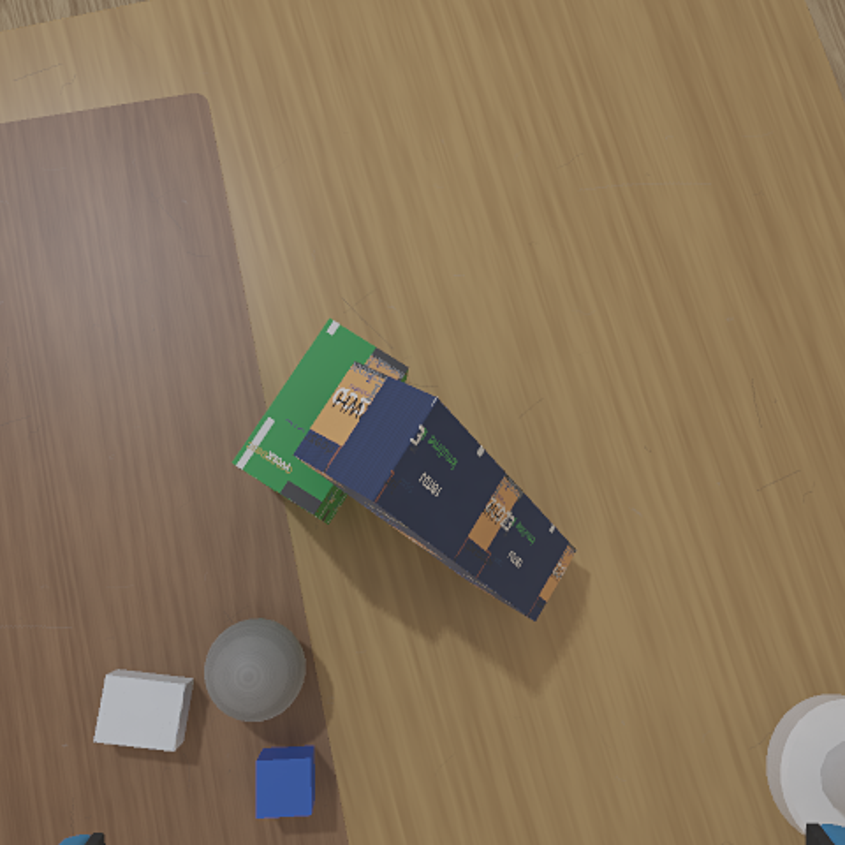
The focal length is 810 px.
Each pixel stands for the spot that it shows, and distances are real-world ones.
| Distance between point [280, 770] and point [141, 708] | 0.087 meters |
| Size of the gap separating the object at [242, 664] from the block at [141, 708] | 0.013 meters |
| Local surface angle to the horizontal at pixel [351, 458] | 35 deg |
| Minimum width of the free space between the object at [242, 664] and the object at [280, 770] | 0.021 meters |
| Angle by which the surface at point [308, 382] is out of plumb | 90 deg |
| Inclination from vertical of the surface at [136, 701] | 90 deg |
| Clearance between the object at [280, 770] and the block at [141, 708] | 0.047 meters |
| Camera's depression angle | 80 deg |
